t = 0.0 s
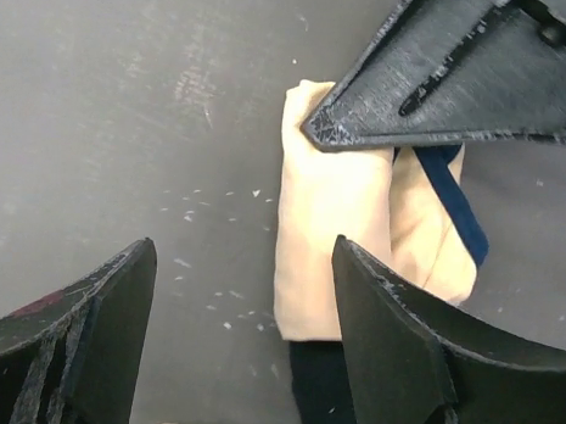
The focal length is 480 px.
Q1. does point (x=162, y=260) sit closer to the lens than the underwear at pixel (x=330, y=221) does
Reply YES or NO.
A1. NO

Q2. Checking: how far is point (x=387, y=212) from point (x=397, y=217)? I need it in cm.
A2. 0.8 cm

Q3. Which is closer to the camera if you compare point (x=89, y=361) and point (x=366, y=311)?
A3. point (x=89, y=361)

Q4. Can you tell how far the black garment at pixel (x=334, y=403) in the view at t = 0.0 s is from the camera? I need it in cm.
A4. 18.4 cm

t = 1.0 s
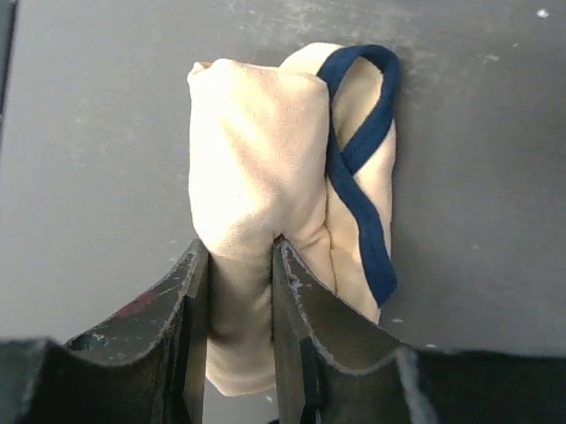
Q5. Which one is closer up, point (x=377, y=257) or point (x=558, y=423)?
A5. point (x=558, y=423)

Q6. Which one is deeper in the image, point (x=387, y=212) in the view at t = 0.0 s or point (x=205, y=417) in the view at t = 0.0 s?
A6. point (x=205, y=417) in the view at t = 0.0 s

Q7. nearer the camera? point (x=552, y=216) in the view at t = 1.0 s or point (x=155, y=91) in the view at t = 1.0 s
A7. point (x=552, y=216) in the view at t = 1.0 s

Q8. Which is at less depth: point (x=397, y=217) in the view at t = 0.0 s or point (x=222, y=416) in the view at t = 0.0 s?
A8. point (x=397, y=217) in the view at t = 0.0 s

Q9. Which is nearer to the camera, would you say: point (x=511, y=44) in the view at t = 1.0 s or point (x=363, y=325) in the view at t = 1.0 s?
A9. point (x=363, y=325) in the view at t = 1.0 s

